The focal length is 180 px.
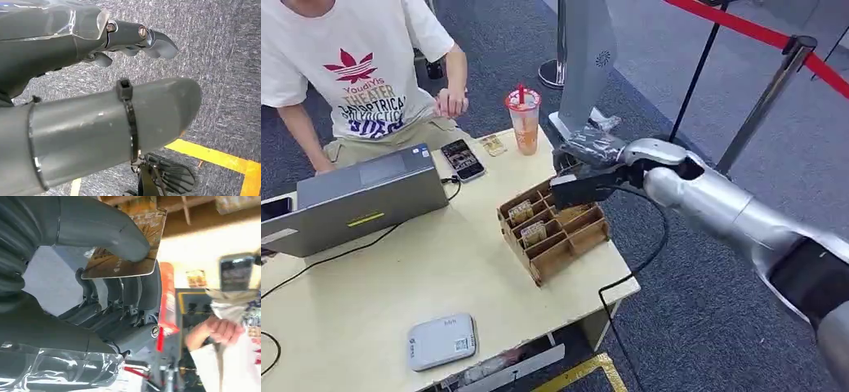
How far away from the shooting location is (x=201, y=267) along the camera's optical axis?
1.585 ft

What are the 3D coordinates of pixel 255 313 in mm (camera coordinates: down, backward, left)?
(87, -739, -557)

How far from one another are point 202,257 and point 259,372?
1.708ft

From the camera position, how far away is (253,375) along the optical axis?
623 millimetres

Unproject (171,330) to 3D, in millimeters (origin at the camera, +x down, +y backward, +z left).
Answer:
(91, -425, -100)

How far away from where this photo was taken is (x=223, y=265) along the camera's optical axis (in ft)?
1.468

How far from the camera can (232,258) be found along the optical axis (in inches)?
16.62

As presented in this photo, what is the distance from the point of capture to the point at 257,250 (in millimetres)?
389

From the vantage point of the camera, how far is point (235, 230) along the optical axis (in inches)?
13.98

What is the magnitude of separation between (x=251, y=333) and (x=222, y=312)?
6.76 inches

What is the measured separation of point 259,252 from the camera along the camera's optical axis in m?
0.394

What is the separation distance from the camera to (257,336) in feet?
2.270

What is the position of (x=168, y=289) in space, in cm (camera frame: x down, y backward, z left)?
(-1.3, -44.6, -9.9)

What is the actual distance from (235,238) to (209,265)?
11.1 centimetres

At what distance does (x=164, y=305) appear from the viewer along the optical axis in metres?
0.421
